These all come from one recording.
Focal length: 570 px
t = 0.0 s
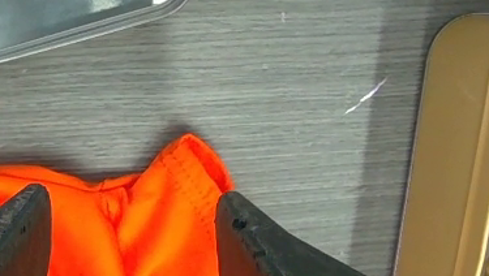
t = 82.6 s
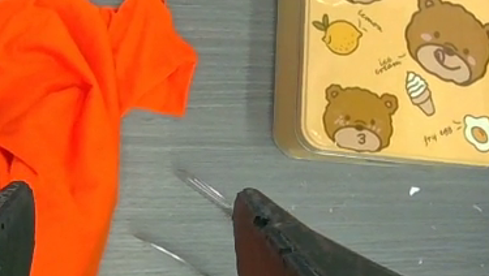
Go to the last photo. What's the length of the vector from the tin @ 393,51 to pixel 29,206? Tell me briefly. Close to 39.6 centimetres.
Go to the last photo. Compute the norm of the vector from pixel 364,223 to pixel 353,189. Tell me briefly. About 3.1 centimetres, straight-line.
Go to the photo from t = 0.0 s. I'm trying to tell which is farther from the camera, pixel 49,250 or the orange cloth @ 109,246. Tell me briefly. It's the orange cloth @ 109,246.
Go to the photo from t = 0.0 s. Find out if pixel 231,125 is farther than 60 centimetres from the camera nope
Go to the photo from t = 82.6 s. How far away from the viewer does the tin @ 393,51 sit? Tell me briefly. That's 48.4 centimetres.
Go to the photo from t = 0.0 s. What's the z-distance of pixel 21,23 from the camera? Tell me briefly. It's 22.8 centimetres away.
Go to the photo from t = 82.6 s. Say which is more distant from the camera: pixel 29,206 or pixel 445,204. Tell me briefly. Probably pixel 445,204.
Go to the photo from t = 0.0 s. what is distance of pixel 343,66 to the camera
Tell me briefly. About 27.1 centimetres from the camera.
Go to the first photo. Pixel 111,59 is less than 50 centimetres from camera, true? yep
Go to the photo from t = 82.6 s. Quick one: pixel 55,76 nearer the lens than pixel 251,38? yep
